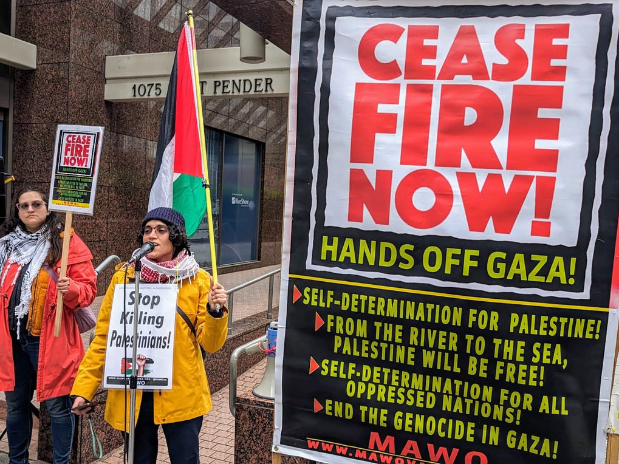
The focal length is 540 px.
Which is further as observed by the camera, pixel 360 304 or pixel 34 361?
pixel 34 361

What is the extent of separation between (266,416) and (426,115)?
213 centimetres

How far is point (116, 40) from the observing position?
8.93 metres

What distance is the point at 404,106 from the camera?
1953 mm

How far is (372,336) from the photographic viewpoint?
78.7 inches

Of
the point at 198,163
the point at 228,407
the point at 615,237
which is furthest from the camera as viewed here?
the point at 228,407

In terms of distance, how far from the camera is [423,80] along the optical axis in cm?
193

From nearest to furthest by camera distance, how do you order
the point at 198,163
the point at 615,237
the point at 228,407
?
the point at 615,237 < the point at 198,163 < the point at 228,407

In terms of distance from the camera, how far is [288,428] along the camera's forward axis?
6.92 ft

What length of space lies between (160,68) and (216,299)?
20.9ft

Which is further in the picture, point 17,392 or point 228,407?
point 228,407

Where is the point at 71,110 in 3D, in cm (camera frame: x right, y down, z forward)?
(-364, -187, 820)

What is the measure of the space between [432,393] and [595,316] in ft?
1.97

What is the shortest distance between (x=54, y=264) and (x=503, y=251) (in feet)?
8.97

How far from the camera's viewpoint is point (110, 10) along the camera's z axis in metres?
8.78

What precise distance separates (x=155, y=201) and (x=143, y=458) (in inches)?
66.5

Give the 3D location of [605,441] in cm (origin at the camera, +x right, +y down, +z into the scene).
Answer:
(98, 70, 182)

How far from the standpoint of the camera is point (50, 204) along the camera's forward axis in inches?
133

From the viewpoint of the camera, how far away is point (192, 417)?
2712 mm

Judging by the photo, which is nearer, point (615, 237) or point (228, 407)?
point (615, 237)

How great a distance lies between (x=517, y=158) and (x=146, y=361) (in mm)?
1904

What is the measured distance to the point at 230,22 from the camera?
12324 millimetres

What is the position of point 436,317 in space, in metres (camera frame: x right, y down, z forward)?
(0.45, 0.30, 1.93)
